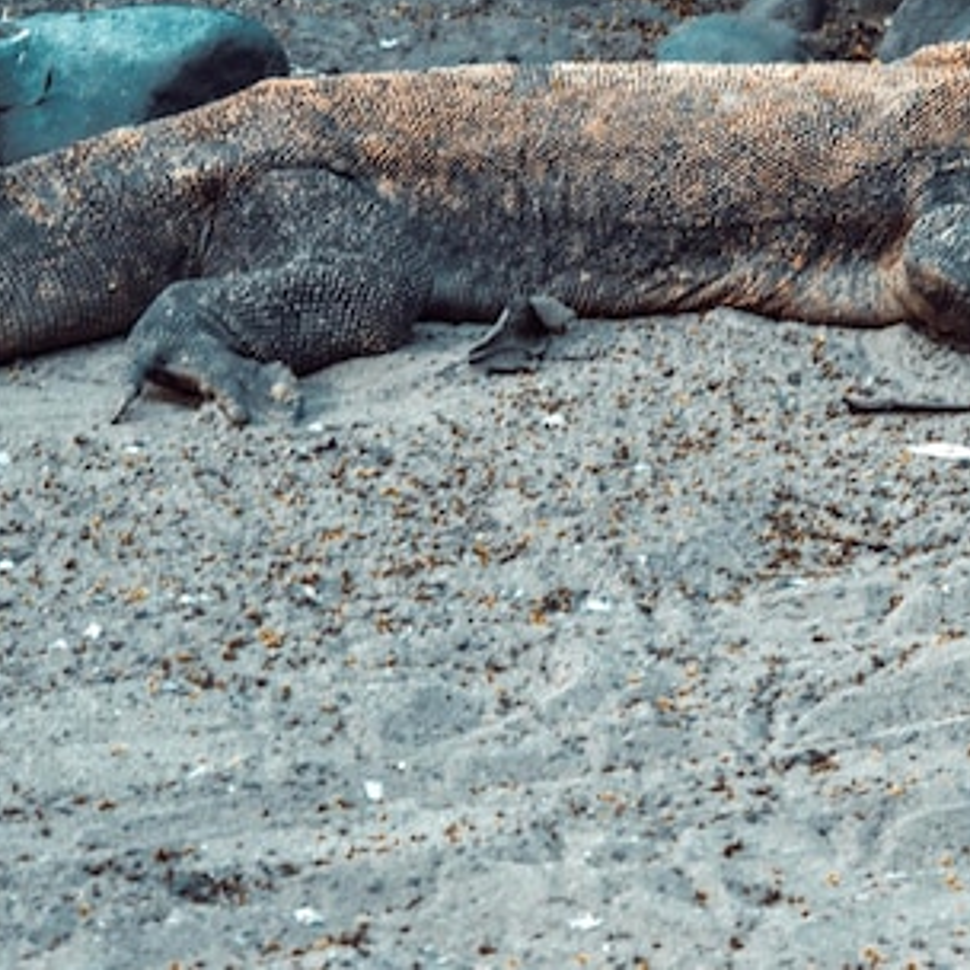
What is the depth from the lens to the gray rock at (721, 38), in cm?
705.1
